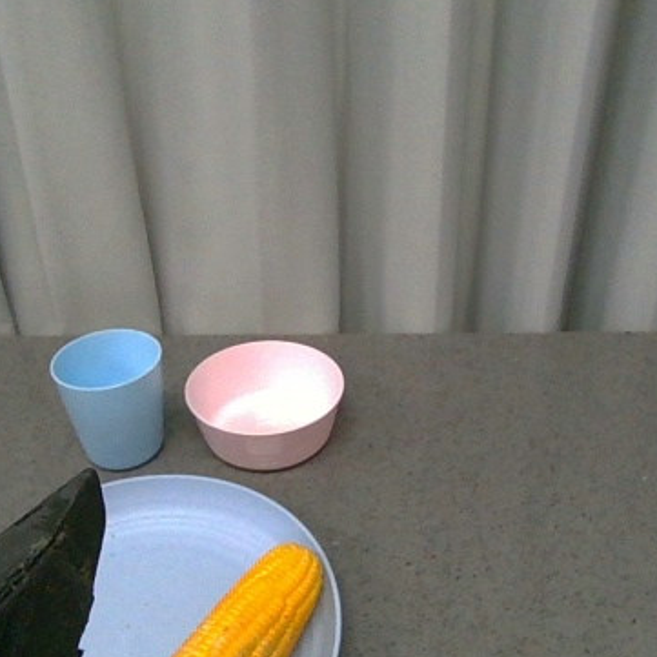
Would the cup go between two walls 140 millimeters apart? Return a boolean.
true

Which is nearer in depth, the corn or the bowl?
The corn sits closer.

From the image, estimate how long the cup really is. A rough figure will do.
I'd put the cup at 106 millimeters.

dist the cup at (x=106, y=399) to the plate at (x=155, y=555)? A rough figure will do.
~112 millimeters

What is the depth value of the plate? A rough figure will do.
459 millimeters.

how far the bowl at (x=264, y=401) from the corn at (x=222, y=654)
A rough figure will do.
It comes to 276 millimeters.

